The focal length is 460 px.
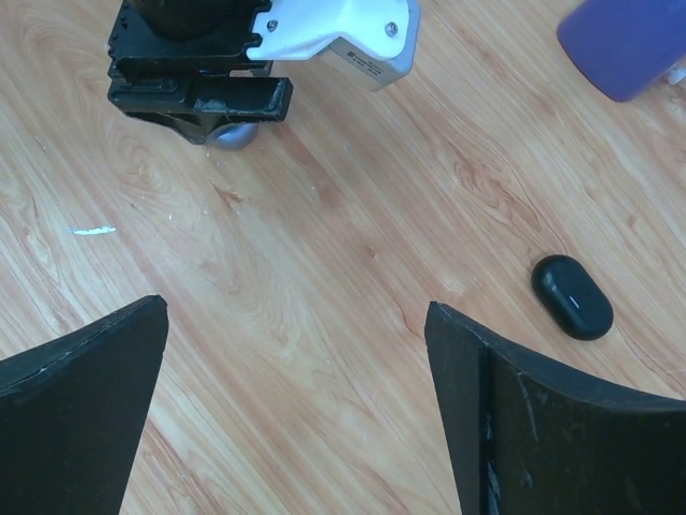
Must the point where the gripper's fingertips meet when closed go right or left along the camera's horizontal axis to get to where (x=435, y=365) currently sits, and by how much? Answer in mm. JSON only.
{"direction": "right", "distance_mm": 43}

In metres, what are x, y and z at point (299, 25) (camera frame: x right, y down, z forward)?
(-0.019, -0.103, 0.202)

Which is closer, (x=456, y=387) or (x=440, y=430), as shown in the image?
(x=456, y=387)

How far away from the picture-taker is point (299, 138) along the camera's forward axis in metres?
0.348

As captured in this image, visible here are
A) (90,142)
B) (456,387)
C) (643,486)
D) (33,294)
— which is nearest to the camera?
(643,486)

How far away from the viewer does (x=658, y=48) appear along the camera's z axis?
342mm

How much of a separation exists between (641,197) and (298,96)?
284mm

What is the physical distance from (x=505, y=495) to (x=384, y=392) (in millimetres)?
242

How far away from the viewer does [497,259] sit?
1.163ft

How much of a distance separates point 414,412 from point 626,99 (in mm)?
306

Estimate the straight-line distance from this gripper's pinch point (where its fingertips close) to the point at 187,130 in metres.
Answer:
0.191

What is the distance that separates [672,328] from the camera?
36.4 centimetres

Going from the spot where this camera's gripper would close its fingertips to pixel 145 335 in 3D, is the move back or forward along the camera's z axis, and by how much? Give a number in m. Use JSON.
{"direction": "back", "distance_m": 0.022}

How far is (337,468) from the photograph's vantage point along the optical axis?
1.026 feet

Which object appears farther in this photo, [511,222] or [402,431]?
[511,222]

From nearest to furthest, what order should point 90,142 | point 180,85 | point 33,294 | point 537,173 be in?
point 180,85 < point 33,294 < point 90,142 < point 537,173

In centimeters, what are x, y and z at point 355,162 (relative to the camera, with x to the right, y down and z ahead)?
(0.9, -7.2, 35.2)

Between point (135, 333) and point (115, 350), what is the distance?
0.48 inches

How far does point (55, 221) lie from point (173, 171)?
90 millimetres

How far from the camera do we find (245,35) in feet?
0.679

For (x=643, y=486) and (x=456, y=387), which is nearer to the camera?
(x=643, y=486)

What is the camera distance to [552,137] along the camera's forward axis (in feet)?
1.242

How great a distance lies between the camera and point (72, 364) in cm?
8.9

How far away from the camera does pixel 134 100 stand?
23.8 cm

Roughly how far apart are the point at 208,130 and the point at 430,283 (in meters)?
0.189

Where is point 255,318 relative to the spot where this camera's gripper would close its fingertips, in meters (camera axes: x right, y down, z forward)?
(-0.046, 0.026, 0.173)

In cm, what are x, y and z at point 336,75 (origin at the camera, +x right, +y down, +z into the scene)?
(-0.6, -14.3, 36.2)
